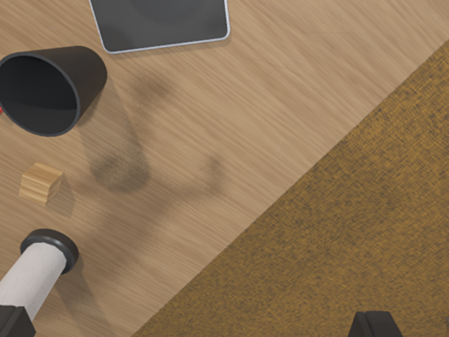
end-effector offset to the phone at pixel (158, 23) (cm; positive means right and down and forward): -6.3, -4.8, 32.2
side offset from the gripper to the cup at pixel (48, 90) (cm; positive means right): -19.2
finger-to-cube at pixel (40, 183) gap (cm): 41.1
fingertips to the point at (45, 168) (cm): 43.5
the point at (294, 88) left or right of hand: right
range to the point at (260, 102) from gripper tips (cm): 32.9
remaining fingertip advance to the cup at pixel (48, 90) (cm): 29.9
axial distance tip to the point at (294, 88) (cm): 32.0
